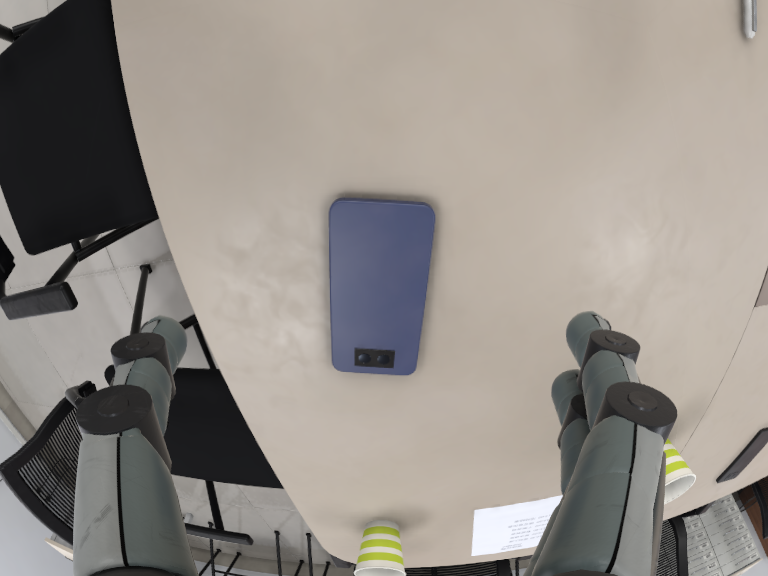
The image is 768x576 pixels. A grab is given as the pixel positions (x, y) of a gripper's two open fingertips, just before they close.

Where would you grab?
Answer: [[320, 290], [435, 297]]

